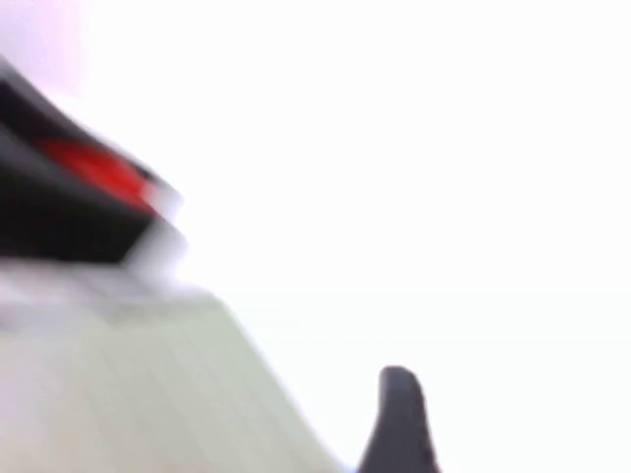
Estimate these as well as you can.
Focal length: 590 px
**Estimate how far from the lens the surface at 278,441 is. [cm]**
58.6 cm

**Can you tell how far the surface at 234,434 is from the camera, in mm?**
556 mm

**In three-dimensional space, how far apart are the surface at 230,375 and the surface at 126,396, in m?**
0.130 m

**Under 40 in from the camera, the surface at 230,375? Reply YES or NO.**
YES

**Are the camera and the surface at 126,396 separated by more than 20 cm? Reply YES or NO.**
YES

